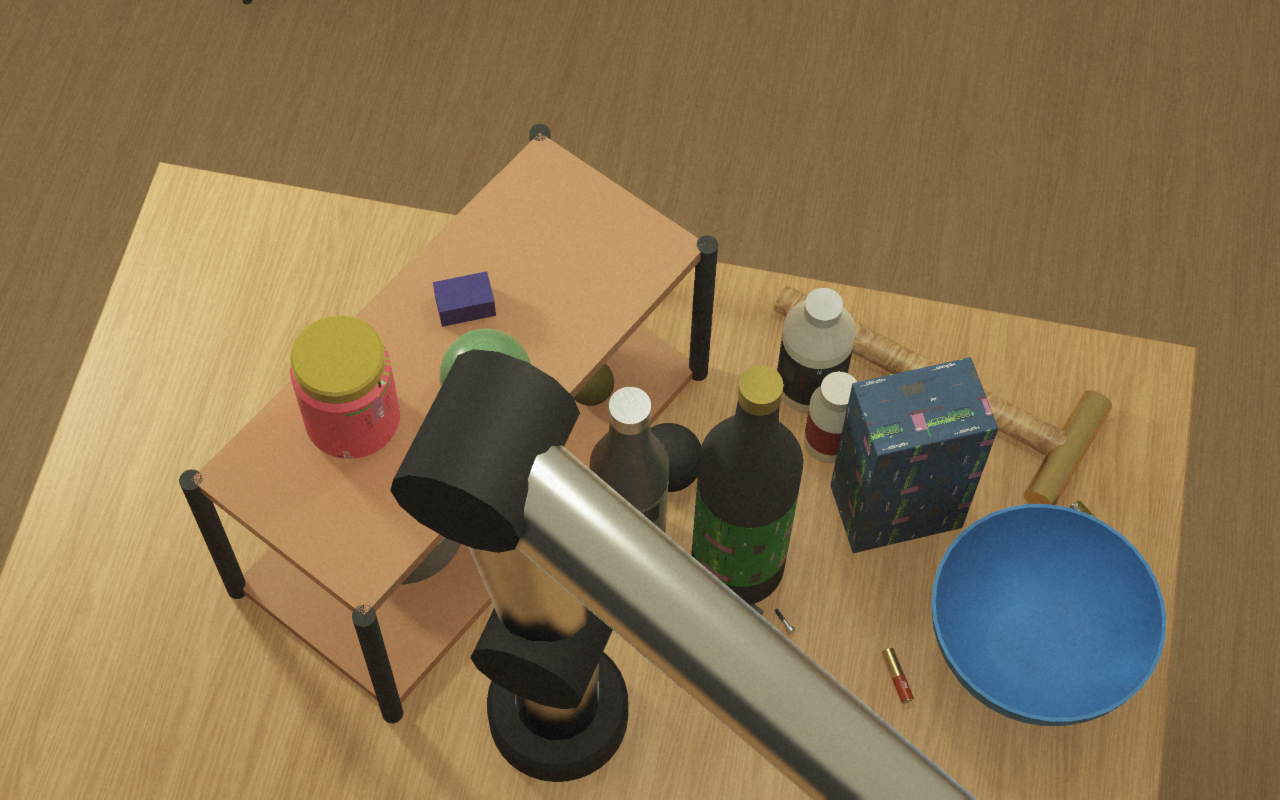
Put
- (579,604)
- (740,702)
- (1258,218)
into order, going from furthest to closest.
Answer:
1. (1258,218)
2. (579,604)
3. (740,702)

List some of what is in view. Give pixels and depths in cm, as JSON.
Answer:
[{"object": "box", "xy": [911, 454], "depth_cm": 148.8}, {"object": "hammer", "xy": [1007, 414], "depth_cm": 166.6}]

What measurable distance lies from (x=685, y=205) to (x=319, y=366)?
4.753ft

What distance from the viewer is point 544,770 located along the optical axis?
1.513 meters

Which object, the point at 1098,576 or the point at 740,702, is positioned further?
the point at 1098,576

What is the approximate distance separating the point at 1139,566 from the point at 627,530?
55.6 centimetres

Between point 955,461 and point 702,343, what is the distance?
246mm

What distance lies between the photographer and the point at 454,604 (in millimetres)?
1594

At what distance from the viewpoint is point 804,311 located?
5.241ft

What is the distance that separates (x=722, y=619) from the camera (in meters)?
1.162

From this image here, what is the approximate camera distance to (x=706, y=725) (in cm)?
156.2

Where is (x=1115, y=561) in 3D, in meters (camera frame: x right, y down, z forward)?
(0.373, 0.127, 1.576)

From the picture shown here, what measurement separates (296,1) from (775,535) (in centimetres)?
169.0

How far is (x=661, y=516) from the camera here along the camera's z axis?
1561mm

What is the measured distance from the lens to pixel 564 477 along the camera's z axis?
45.85 inches

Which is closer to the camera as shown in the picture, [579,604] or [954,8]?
[579,604]

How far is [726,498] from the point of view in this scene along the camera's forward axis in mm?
1446

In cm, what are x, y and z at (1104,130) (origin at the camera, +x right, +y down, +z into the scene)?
(65.4, -38.0, 283.4)
